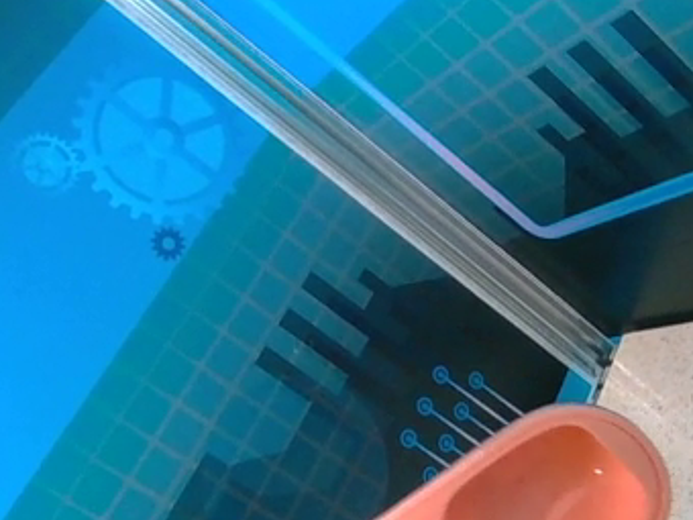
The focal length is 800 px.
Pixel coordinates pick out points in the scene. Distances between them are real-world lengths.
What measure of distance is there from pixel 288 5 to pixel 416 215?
24.3 cm

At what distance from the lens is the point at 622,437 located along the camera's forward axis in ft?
0.316

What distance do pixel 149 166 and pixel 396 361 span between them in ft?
0.986

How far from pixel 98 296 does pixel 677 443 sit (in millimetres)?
503

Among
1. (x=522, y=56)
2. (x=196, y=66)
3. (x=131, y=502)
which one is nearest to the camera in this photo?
(x=522, y=56)

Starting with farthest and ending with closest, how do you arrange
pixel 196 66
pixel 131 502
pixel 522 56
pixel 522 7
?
pixel 196 66 > pixel 131 502 > pixel 522 56 > pixel 522 7

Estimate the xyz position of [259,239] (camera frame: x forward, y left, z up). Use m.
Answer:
(0.749, 0.081, 0.019)

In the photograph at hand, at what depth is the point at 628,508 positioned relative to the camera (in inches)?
3.83

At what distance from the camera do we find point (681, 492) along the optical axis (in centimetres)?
63.0

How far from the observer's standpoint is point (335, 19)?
67.2cm

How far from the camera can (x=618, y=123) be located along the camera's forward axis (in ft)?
2.006

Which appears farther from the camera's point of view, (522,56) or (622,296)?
(622,296)

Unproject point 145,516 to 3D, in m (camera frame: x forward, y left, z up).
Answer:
(0.653, 0.166, -0.212)

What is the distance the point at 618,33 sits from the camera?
1.794 feet

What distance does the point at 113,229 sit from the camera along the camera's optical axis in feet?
2.262

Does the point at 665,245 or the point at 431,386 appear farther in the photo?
the point at 431,386

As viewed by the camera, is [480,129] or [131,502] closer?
[131,502]

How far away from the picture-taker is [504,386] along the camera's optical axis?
0.841 metres

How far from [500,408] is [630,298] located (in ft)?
0.569

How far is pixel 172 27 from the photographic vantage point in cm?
73.0

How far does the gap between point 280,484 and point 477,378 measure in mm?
241

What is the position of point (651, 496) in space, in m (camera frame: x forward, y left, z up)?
(0.096, -0.037, -0.029)

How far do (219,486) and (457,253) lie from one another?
1.084ft
